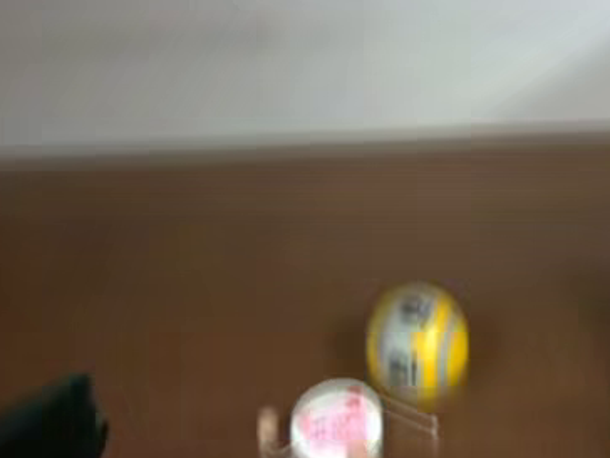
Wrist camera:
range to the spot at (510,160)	551 millimetres
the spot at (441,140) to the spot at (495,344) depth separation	276 millimetres
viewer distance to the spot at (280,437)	312 millimetres
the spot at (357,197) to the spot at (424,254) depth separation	93 millimetres
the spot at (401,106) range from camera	614 millimetres
